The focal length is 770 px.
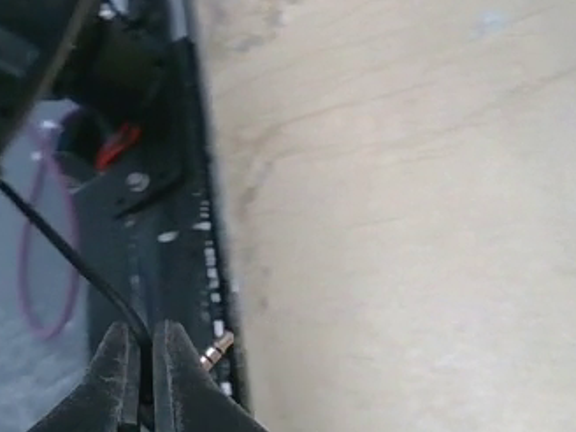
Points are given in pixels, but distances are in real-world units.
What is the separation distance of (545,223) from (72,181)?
14.17 inches

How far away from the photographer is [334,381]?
390mm

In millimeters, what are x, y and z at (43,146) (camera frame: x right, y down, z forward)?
(-209, -59, 628)

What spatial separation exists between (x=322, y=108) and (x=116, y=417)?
1.279 ft

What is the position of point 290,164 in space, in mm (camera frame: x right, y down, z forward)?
(0, -31, 466)

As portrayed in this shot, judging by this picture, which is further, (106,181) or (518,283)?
(106,181)

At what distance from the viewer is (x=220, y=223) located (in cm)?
48.1

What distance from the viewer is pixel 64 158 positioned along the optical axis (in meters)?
0.600

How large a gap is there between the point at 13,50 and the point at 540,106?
274 millimetres

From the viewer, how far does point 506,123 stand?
39.2 centimetres

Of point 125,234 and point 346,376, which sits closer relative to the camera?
point 346,376

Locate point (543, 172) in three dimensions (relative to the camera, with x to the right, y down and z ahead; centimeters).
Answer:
(11.3, -1.9, 37.0)

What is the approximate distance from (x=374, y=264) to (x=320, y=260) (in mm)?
34

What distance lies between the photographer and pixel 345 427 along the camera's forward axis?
0.376m

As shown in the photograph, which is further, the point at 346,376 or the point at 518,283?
the point at 346,376

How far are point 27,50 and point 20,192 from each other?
47.0 cm

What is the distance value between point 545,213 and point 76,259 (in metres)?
0.316

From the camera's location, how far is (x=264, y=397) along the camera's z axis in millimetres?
410

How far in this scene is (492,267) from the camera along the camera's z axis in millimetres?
366

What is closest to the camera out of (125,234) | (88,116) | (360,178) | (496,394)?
(496,394)

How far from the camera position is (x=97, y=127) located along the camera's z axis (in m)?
0.574

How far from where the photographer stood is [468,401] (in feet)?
1.139

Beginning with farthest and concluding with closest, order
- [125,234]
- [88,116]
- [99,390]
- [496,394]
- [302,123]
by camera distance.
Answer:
1. [88,116]
2. [125,234]
3. [302,123]
4. [496,394]
5. [99,390]
